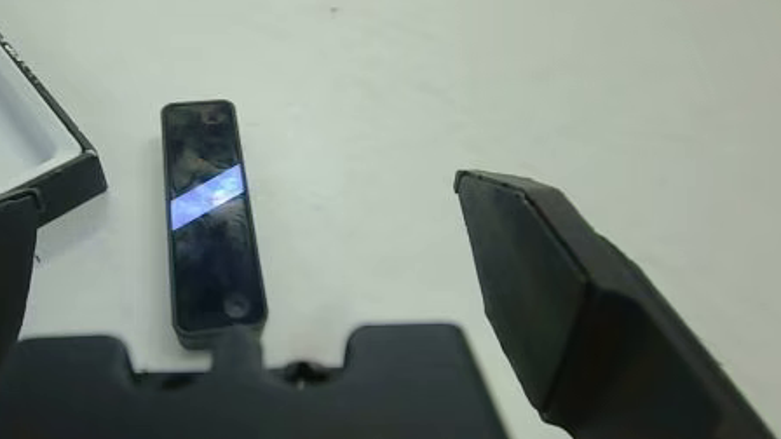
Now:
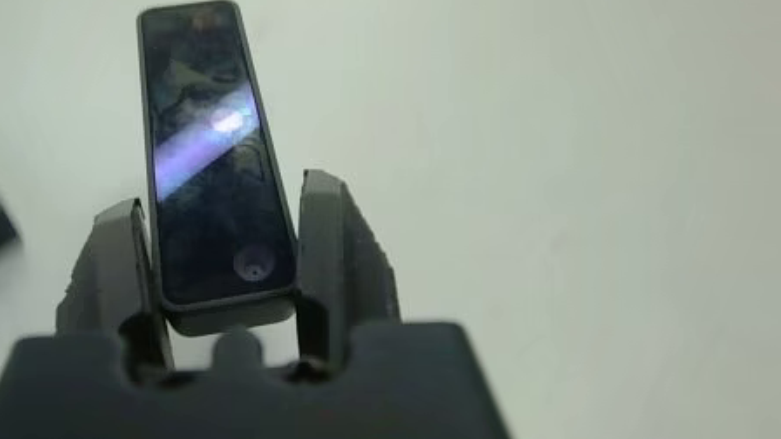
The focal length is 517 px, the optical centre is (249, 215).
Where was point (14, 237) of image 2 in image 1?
[101, 184]
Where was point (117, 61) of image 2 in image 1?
[194, 23]
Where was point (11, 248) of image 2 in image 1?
[96, 192]
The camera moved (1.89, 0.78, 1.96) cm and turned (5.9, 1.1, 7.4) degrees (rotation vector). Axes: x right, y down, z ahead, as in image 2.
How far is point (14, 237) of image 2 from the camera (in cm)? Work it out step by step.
Same point in image 1: (101, 184)
Lens distortion: small
With the camera's turn undone = (101, 184) rotated by (-5.9, -1.1, -7.4) degrees = (91, 257)
Disparity in x = 91 − 14 = 77 px
Pixels from centre = 91 − 249 = -158 px
Depth = (focal length × move right − pixels from centre × move ahead) ÷ disparity = (517 × 1.89 − (-158) × 1.96) ÷ 77 = (977.13 − (-309.68)) ÷ 77 = 1286.81 ÷ 77 = 16.7 cm
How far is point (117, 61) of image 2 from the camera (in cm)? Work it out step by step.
Same point in image 1: (194, 23)
Lens distortion: small
With the camera's turn undone = (194, 23) rotated by (-5.9, -1.1, -7.4) degrees = (166, 90)
Disparity in x = 166 − 117 = 49 px
Pixels from centre = 166 − 249 = -83 px
Depth = (focal length × move right − pixels from centre × move ahead) ÷ disparity = (517 × 1.89 − (-83) × 1.96) ÷ 49 = (977.13 − (-162.68)) ÷ 49 = 1139.81 ÷ 49 = 23.3 cm
